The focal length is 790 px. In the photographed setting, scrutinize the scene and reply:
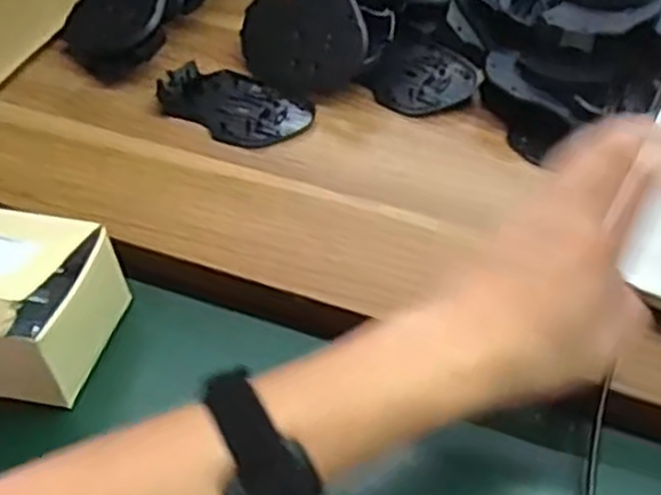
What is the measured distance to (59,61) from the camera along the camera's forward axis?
2.121 feet

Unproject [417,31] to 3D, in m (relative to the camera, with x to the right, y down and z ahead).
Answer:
(0.070, -0.174, 0.639)

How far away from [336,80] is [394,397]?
0.329 meters

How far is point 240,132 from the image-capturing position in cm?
58.2

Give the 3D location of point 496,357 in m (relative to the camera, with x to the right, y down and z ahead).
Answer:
(0.074, 0.049, 0.346)

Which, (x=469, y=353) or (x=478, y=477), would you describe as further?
(x=478, y=477)

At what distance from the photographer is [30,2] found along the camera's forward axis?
77.2 cm

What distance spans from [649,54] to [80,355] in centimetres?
44.4

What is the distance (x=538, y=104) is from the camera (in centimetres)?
54.7

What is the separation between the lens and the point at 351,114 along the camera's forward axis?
59.5 centimetres

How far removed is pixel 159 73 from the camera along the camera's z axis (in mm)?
625

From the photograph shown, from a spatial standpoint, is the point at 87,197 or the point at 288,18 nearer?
the point at 87,197

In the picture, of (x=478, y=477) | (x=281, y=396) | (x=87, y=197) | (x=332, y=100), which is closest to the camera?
(x=281, y=396)

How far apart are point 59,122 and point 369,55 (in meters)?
0.224

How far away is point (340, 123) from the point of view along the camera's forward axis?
59.1 cm

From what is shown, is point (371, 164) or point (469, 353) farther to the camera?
point (371, 164)

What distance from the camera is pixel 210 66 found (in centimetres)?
63.2

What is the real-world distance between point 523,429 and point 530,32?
315mm

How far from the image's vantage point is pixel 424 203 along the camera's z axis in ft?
1.772

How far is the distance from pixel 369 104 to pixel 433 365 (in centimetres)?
30.6

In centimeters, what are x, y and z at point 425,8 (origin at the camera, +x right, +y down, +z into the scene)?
(7.6, -19.0, 63.1)

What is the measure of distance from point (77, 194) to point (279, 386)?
0.271m

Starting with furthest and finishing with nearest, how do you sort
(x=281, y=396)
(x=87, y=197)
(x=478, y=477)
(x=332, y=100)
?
(x=332, y=100), (x=87, y=197), (x=478, y=477), (x=281, y=396)
